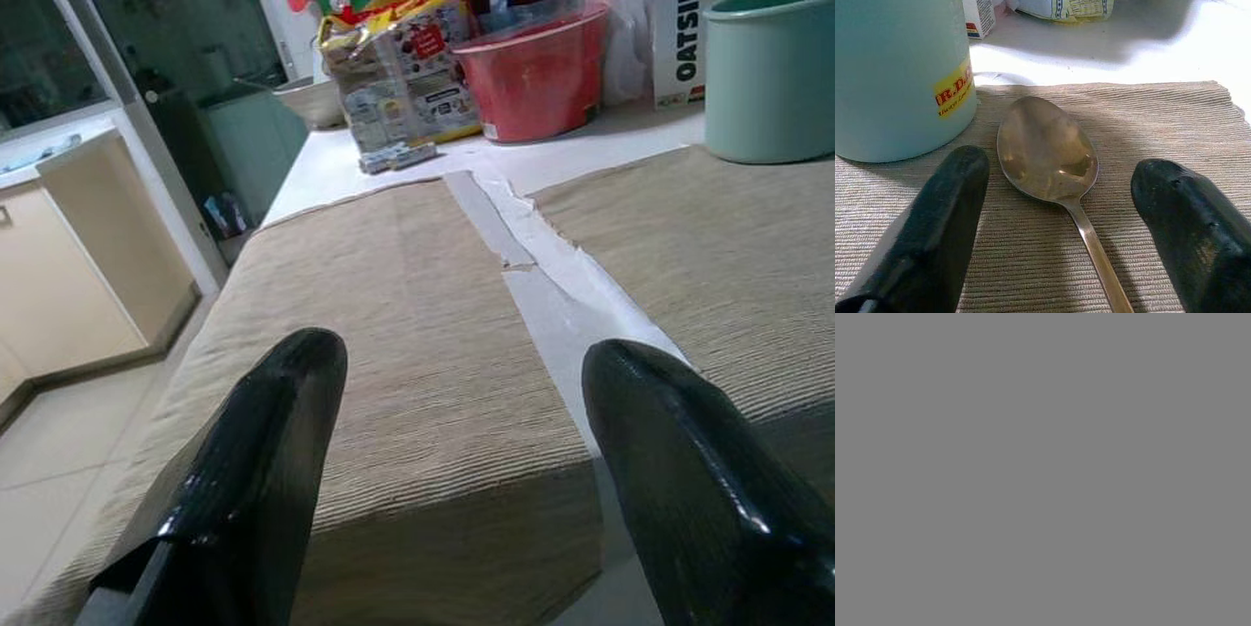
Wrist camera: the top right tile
**Question:** Is the metal spoon at [1050, 154] located more distant from the camera compared to the cup at [882, 65]? (Y/N)
**Answer:** Y

**Question:** Determine whether the spot at [1215, 160] is positioned at a distance of less than 160 mm from the camera. (Y/N)
**Answer:** Y

**Question:** What's the z-distance of the spot at [874, 199] from the camera?
**Answer:** 106 mm

**Question:** Estimate the camera's range to the spot at [1070, 122].
**Answer:** 133 mm

**Question:** Could you check if the spot at [893, 128] is closer to the camera than 70 mm? (Y/N)
**Answer:** N

**Question:** Of the spot at [1026, 72] and the spot at [936, 125], which has the smaller depth?
**Answer:** the spot at [936, 125]

